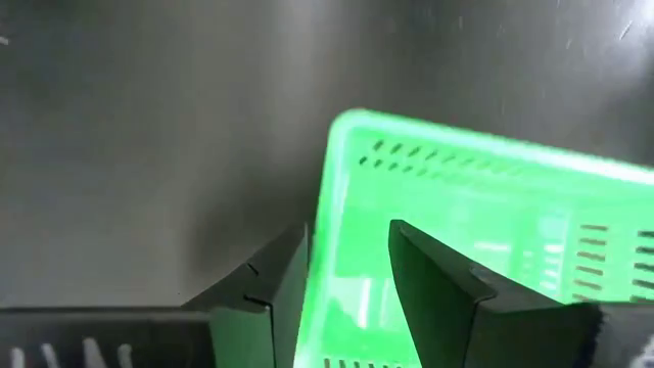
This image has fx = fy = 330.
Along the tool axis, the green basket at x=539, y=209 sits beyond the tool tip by 6 centimeters.
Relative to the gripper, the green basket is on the right.
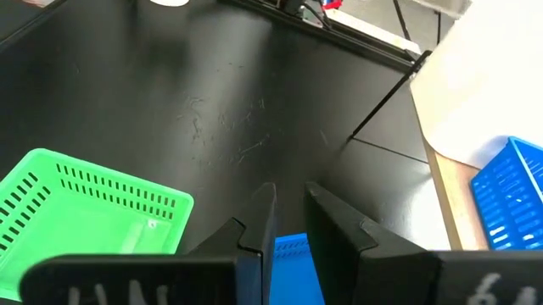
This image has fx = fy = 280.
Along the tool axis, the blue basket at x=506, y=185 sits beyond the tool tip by 11 centimeters.
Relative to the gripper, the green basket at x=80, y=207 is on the left.
